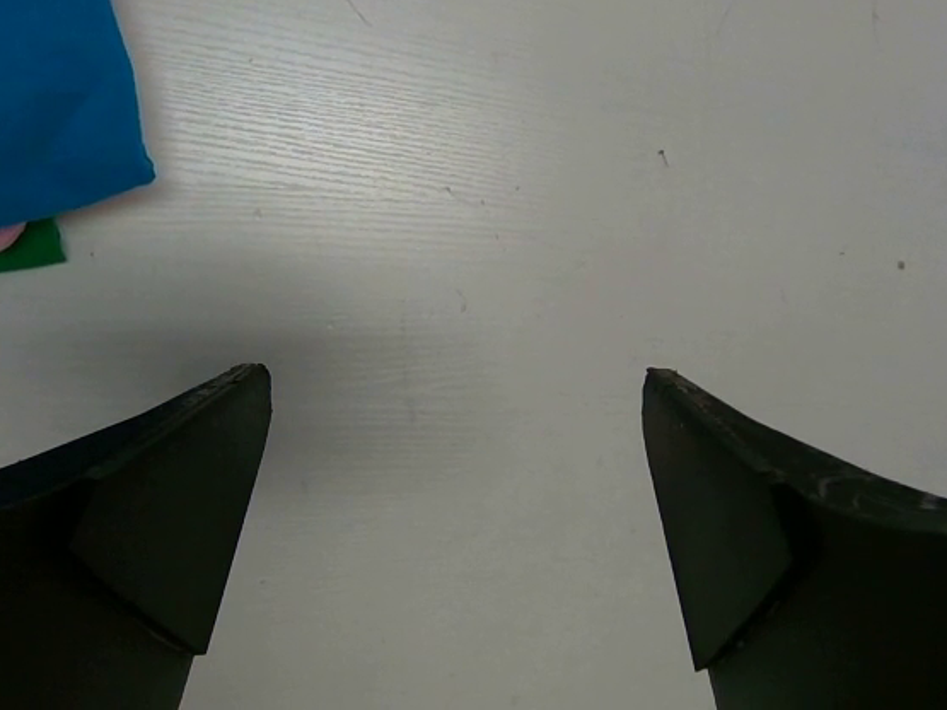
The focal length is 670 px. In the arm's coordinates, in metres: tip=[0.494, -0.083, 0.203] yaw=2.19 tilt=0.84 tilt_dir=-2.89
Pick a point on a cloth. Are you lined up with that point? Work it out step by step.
Cloth: pixel (43, 142)
Going straight down, the gripper lands at: (323, 300)
Error right in the picture ≈ -0.099 m
Error up in the picture ≈ 0.061 m
Picture right, in the arm's axes = (cos(yaw), sin(yaw)) = (cos(2.19), sin(2.19)) = (-0.580, 0.814)
Picture up, in the arm's axes = (-sin(yaw), cos(yaw)) = (-0.814, -0.580)
Move = error right × picture right + error up × picture up = -0.099 × (-0.580, 0.814) + 0.061 × (-0.814, -0.580) = (0.008, -0.116) m
Target = tip + move = (0.494, -0.083) + (0.008, -0.116) = (0.502, -0.199) m
Length of the move = √(0.008² + (-0.116)²) = 0.116 m
Lined up (within 0.02 m)? 0.116 ≥ 0.02, so no
